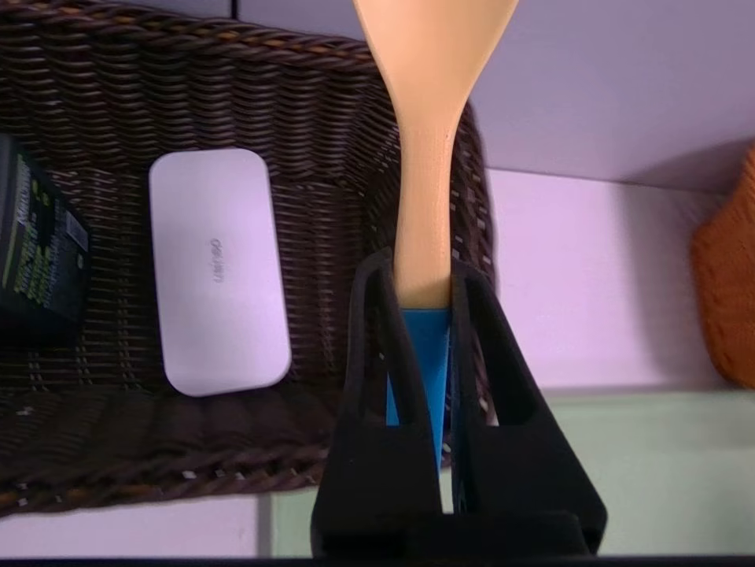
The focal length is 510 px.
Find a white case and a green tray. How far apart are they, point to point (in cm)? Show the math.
White case: at (221, 305), depth ~ 26.2 cm
Green tray: at (690, 455), depth ~ 35.9 cm
Gap across the image ~ 32.3 cm
Depth gap = 35.9 - 26.2 = 9.7 cm
Distance = sqrt(gap across the image**2 + depth gap**2) = sqrt(32.3**2 + 9.7**2) = 33.7 cm
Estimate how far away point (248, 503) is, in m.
0.28
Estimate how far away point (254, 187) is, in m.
0.28
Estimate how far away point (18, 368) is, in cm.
25.8
